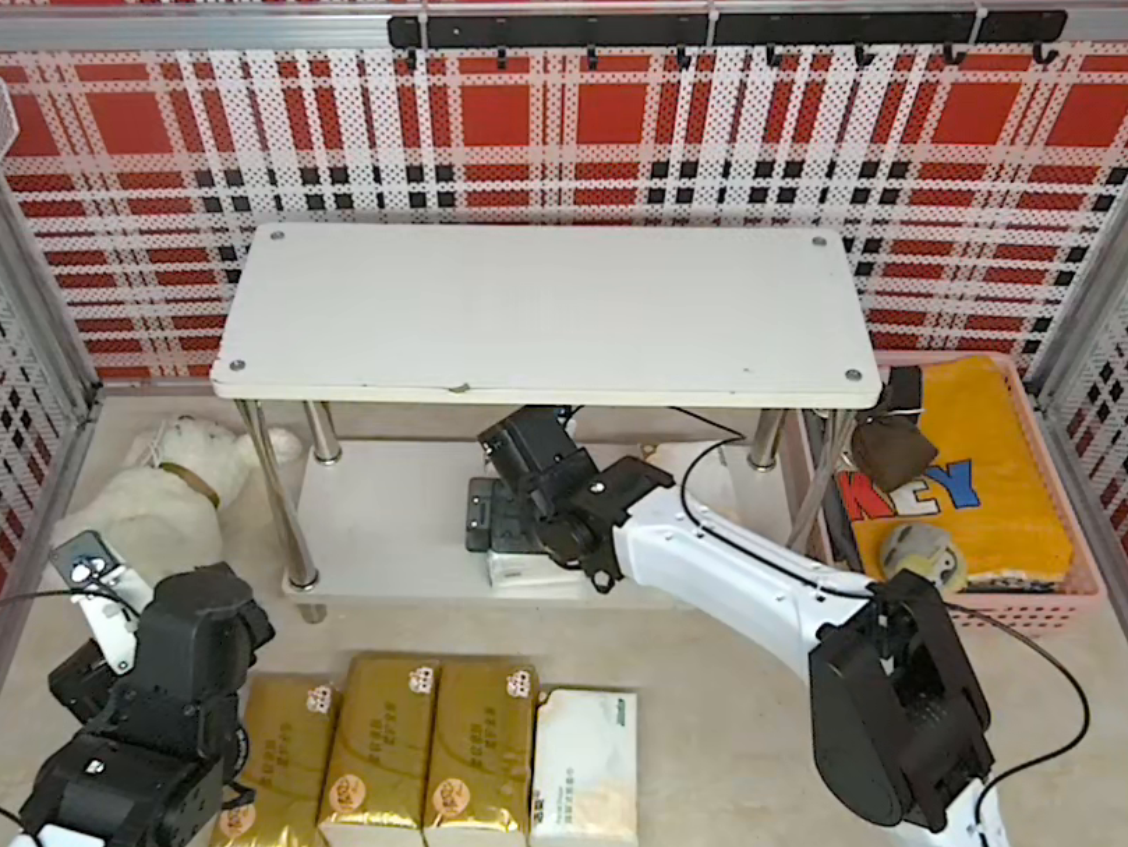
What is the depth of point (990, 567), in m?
0.979
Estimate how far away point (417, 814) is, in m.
0.833
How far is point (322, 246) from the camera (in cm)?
86.7
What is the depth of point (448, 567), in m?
0.985
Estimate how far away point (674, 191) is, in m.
1.091
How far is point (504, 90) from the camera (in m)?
0.988
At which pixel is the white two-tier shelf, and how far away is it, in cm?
(715, 390), 75.1 cm
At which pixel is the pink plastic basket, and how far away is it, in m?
(957, 476), 1.050 m
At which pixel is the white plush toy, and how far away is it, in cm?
(163, 516), 99.4 cm
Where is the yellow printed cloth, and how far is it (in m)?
(989, 483), 1.041 m
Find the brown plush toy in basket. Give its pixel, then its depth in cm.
(888, 447), 104.7 cm
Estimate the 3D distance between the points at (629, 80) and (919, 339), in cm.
50.9
